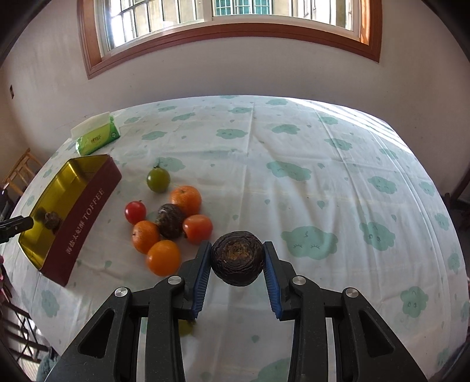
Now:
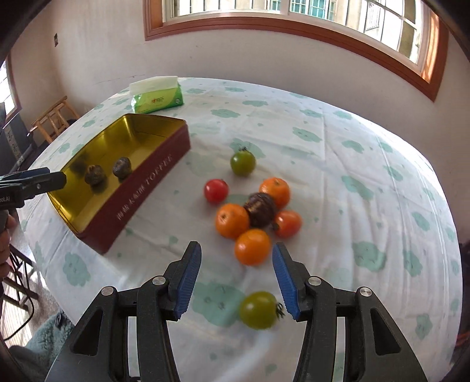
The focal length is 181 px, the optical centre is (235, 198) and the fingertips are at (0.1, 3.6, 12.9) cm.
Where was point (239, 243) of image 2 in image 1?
[149, 256]
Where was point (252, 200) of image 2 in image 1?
[159, 214]
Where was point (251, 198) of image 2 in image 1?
[159, 212]
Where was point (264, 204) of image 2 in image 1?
[167, 215]
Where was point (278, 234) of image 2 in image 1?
[189, 240]
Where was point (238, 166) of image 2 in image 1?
[153, 184]
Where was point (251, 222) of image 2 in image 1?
[162, 234]
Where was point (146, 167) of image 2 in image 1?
[80, 204]
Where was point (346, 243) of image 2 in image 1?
[275, 233]
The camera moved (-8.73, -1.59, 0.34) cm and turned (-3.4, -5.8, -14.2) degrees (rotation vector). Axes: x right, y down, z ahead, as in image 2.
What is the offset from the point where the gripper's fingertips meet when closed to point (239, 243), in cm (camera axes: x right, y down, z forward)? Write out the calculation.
Same point in image 1: (149, 256)
Lens distortion: too large to triangulate
Estimated depth: about 17.2 cm
Right of the camera = (x - centre x) * depth / focal length = (239 - 235) * 17.2 / 181 = 0.4 cm
Down from the camera = (y - centre y) * depth / focal length = (243 - 198) * 17.2 / 181 = 4.3 cm
Offset = (right, down, depth) - fingertips = (0.4, 4.3, 17.2) - (0.1, 3.6, 12.9) = (0.3, 0.7, 4.3) cm
Between the fingers? no
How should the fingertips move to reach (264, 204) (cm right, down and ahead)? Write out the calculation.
Same point in image 1: (167, 215)
Lens distortion: small
Corrected for the turn = (167, 215) rotated by (3.4, 5.8, 14.2) degrees = (186, 190)
Disparity in x = 186 - 264 = -78 px
Pixels from centre = 186 - 235 = -49 px
Depth = (focal length * move right - pixels from centre * move ahead) / disparity = (181 * (-8.73) - (-49) * 0.34) / (-78) = (-1580.13 - (-16.66)) / (-78) = -1563.47 / (-78) = 20.0 cm
Right of the camera = (x - centre x) * depth / focal length = (264 - 235) * 20.0 / 181 = 3.2 cm
Down from the camera = (y - centre y) * depth / focal length = (204 - 198) * 20.0 / 181 = 0.7 cm
Offset = (right, down, depth) - fingertips = (3.2, 0.7, 20.0) - (0.1, 3.6, 12.9) = (3.1, -2.9, 7.1) cm
Between the fingers? no
